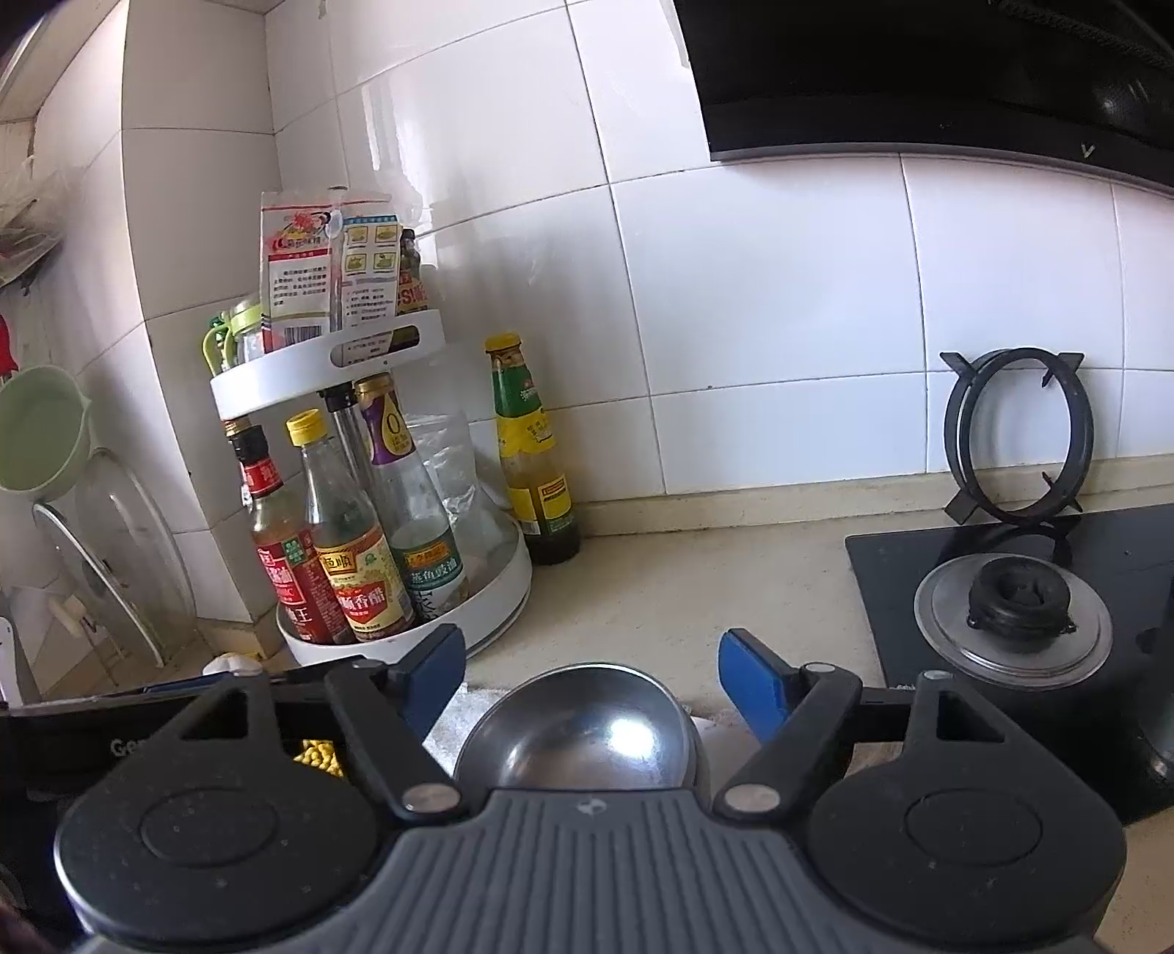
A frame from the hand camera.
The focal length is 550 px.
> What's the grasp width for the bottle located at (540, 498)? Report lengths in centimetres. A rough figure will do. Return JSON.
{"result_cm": 6}
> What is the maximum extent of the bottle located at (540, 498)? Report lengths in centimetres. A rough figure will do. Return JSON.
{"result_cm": 27}
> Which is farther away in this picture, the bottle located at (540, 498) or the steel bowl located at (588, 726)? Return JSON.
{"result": "bottle"}
